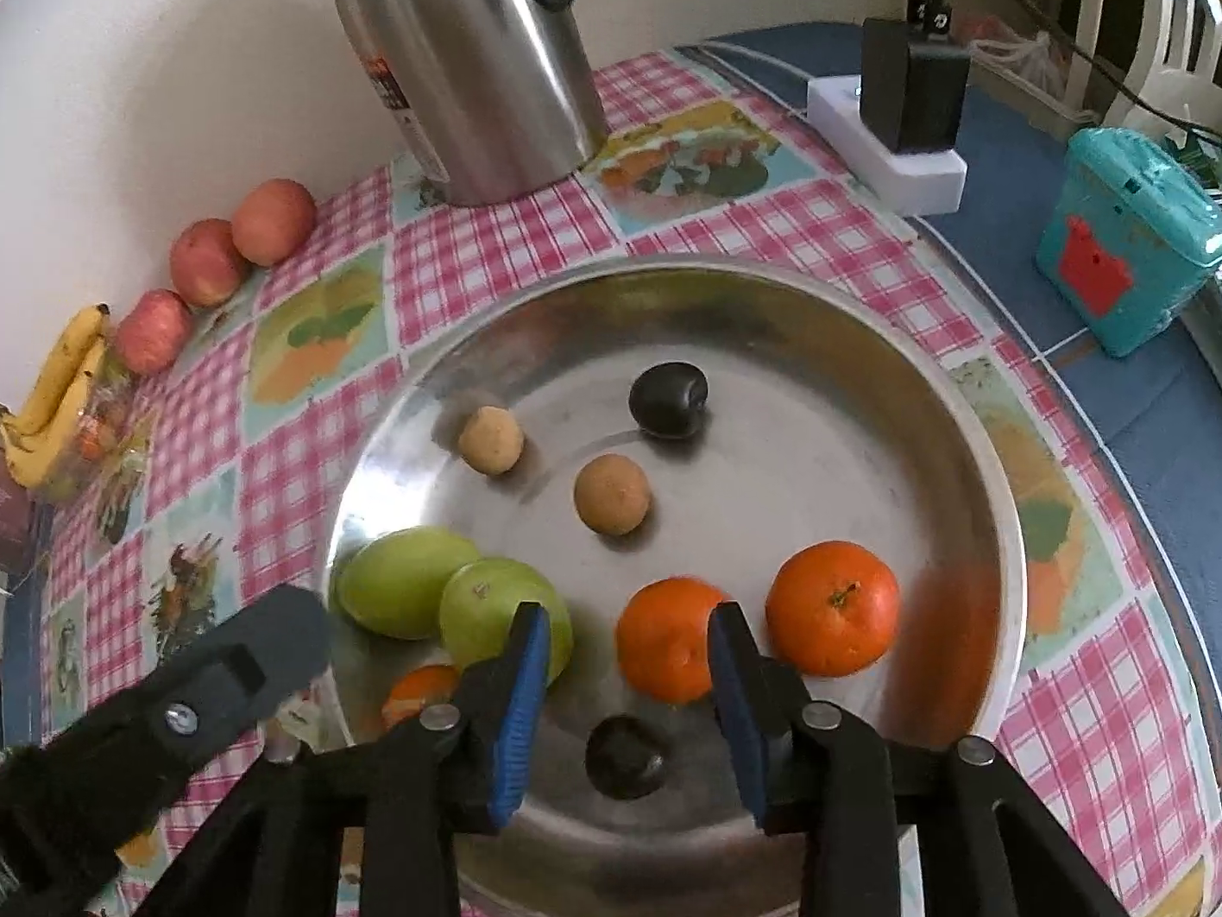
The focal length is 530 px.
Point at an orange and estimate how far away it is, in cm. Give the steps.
Pixel: (670, 635)
Edge pixels: (655, 700), (678, 576)
Span in the image = sqrt((678 - 655)^2 + (700 - 576)^2) = 126 px
Physical span ≈ 3.6 cm
Depth = focal length * physical span / span in the image = 530 * 3.6 / 126 = 15.1 cm
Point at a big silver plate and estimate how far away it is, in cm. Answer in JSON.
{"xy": [963, 441], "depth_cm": 13.8}
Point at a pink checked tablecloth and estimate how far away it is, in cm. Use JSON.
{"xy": [194, 423], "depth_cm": 28.2}
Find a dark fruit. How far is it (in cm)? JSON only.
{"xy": [626, 756], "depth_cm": 13.9}
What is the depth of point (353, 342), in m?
0.263
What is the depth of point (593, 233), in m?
0.252
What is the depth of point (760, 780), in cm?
7.2
